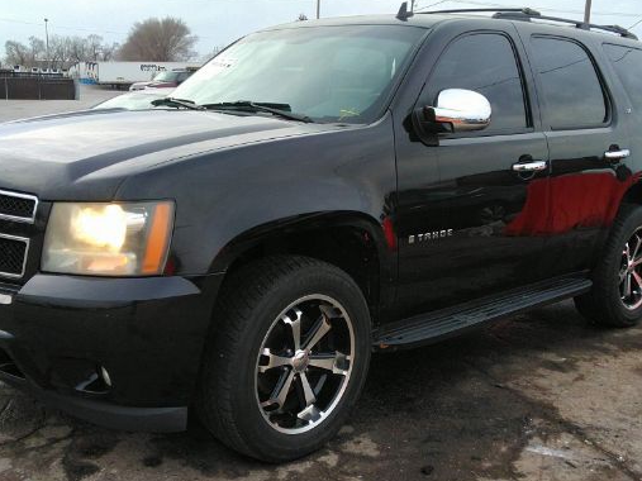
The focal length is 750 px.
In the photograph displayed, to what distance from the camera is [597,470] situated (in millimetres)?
3233

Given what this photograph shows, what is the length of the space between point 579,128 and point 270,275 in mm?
2456

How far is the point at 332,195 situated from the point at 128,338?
1.01m

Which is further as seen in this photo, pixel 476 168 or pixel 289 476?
pixel 476 168

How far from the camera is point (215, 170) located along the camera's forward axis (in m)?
2.78

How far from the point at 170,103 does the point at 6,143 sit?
1.19 meters

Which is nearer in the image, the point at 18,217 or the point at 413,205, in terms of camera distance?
the point at 18,217

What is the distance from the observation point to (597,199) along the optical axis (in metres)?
4.62

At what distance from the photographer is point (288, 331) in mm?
3066

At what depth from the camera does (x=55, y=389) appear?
2.74 meters

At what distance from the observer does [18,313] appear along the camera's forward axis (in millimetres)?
2636

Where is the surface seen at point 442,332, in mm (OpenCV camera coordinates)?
(588, 445, 3621)

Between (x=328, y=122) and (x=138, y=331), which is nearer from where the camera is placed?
(x=138, y=331)

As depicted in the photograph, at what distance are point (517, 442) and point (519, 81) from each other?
1962 mm

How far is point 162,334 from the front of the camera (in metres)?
2.63

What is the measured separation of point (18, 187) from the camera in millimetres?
2750

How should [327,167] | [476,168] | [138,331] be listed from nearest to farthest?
[138,331] < [327,167] < [476,168]

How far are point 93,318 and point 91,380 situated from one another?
276 mm

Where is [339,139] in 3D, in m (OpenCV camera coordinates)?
(0.08, -0.42, 3.17)

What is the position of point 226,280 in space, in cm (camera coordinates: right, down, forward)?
(-37, 16, 293)

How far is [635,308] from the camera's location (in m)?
5.31

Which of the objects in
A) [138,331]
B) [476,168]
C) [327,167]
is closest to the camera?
[138,331]

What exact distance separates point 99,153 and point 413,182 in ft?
4.55
